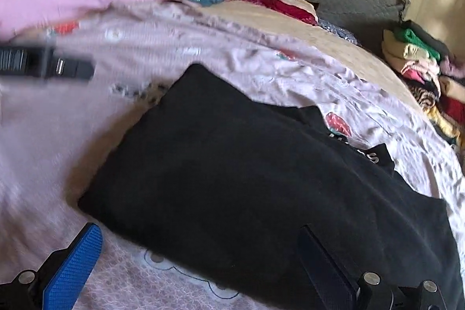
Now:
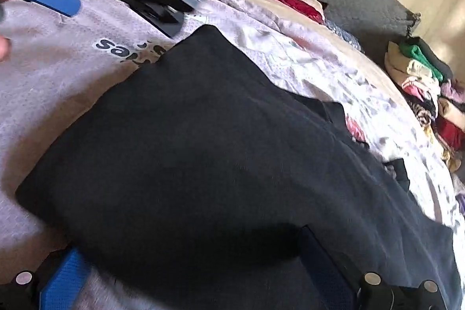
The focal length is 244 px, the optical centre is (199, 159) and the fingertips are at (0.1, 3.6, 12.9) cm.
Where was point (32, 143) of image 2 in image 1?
[82, 168]
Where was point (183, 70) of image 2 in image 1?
[180, 106]
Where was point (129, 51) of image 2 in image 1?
[139, 92]
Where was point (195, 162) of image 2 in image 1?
[200, 179]
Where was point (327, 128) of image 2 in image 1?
[302, 131]
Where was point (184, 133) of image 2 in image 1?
[189, 157]
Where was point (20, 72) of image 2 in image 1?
[59, 117]
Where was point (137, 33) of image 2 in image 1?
[143, 75]
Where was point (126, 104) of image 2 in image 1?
[143, 139]
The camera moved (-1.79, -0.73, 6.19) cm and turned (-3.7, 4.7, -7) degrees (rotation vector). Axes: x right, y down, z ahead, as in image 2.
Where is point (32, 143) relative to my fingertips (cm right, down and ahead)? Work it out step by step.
Same point in image 1: (82, 168)
Lens distortion: too large to triangulate
Depth ~ 11.3 cm
Right of the camera ~ -9.3 cm
Down from the camera ~ -0.9 cm
From the fingertips = (right, down, depth) - fingertips = (-9.3, -0.9, 11.3) - (0.1, 3.6, 12.9) = (-9.4, -4.5, -1.6) cm
Is that point where the fingertips would close? no
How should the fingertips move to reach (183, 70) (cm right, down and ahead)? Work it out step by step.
Same point in image 1: (180, 106)
Lens distortion: small
Without the rotation = (180, 106) rotated by (3.7, -4.7, 7) degrees = (167, 85)
Parallax in x = 167 - 183 = -16 px
Pixels from centre = 167 - 199 = -32 px
Depth = (focal length * move right - pixels from centre * move ahead) / parallax = (244 * (-1.79) - (-32) * 6.19) / (-16) = (-436.76 - (-198.08)) / (-16) = -238.68 / (-16) = 14.9 cm
Right of the camera ~ -1.0 cm
Down from the camera ~ -5.7 cm
From the fingertips = (right, down, depth) - fingertips = (-1.0, -5.7, 14.9) - (0.1, 3.6, 12.9) = (-1.1, -9.3, 2.0) cm
Is that point where the fingertips would close? no
